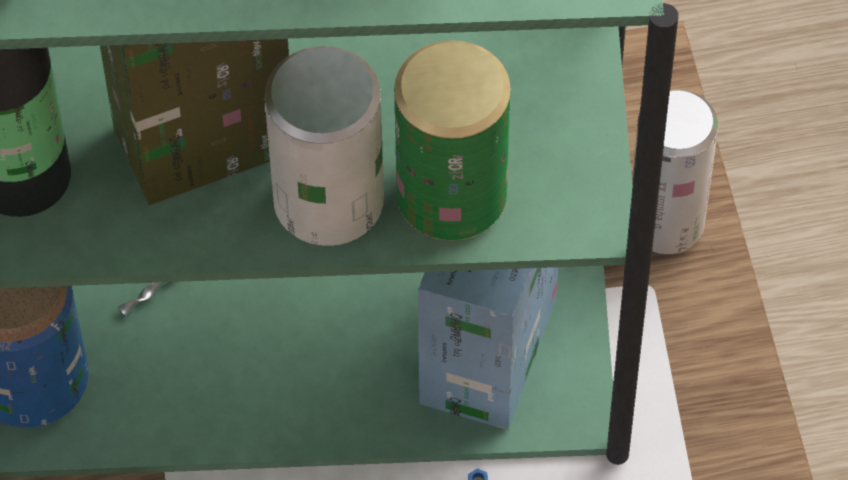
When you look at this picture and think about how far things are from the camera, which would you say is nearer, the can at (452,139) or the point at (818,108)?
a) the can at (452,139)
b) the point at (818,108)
a
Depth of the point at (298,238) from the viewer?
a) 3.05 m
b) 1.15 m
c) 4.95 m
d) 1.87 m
d
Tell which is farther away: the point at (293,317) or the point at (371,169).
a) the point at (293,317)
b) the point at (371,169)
a
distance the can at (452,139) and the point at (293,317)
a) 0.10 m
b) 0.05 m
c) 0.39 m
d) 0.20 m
c
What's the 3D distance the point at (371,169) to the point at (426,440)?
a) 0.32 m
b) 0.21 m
a
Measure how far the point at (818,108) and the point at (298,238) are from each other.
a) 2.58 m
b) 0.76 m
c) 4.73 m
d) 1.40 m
d
